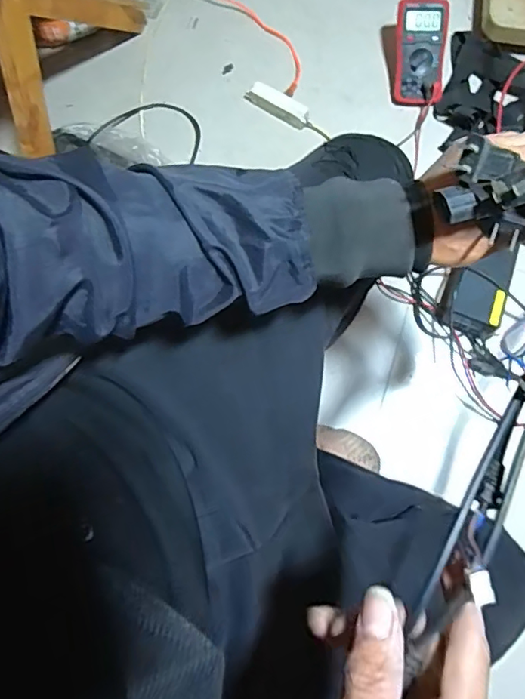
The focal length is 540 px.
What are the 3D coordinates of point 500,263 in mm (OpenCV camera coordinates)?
(380, -145, 812)

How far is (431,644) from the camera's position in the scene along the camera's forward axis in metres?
0.299

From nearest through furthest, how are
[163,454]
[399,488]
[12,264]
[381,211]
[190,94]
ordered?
1. [12,264]
2. [381,211]
3. [163,454]
4. [399,488]
5. [190,94]

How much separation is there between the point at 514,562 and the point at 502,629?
61mm

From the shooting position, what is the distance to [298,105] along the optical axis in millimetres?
923

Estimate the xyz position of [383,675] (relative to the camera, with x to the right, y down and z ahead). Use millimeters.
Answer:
(57, 134, 276)

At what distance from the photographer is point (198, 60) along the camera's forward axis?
0.982 metres

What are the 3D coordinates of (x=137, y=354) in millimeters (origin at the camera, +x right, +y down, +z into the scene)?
(-97, -8, 465)

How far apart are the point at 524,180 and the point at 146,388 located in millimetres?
319

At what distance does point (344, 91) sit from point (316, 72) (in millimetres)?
70

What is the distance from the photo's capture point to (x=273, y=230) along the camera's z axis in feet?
1.074

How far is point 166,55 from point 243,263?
2.845 feet

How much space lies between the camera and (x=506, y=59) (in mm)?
852

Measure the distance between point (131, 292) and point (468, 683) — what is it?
25.5 cm

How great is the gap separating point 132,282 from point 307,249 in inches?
4.24

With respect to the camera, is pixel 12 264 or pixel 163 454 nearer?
pixel 12 264

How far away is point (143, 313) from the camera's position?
348mm

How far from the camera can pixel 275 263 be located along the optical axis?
338 millimetres

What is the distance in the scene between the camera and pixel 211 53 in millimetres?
981

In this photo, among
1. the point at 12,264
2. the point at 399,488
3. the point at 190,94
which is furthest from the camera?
the point at 190,94

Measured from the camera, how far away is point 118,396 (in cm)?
45.3

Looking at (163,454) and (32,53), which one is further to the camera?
(32,53)
